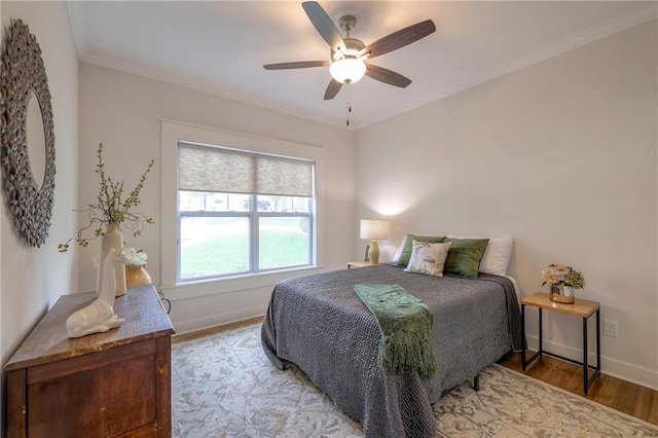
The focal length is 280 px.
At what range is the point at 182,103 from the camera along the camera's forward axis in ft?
9.78

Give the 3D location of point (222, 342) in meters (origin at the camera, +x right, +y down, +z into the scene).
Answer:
(-1.03, 1.20, 2.72)

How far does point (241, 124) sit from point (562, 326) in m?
3.80

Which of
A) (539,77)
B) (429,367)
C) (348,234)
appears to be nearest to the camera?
(429,367)

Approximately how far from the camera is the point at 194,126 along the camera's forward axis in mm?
2998

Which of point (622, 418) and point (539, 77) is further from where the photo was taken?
point (539, 77)

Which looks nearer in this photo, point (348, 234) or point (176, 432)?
point (176, 432)

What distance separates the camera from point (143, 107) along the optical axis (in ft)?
9.09

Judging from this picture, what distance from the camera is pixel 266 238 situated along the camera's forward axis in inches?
144

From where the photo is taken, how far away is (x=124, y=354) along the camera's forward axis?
967mm

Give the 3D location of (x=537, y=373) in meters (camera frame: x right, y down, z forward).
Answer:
(1.63, 1.21, 2.20)

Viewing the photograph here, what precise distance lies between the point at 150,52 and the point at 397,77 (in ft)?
7.14

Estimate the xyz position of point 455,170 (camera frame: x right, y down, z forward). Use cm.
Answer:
(144, -55, 317)

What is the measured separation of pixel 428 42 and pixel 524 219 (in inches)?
71.3

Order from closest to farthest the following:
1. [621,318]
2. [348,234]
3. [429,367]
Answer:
[429,367] → [621,318] → [348,234]

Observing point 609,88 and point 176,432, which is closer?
point 176,432

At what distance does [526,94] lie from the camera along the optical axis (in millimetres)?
2615

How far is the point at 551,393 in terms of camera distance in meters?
1.95

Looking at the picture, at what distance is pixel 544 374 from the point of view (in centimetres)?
219

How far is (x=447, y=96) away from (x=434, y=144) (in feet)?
1.79

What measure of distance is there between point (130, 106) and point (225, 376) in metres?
2.62

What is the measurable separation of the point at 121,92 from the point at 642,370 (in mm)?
4865

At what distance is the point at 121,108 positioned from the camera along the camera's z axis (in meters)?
2.66
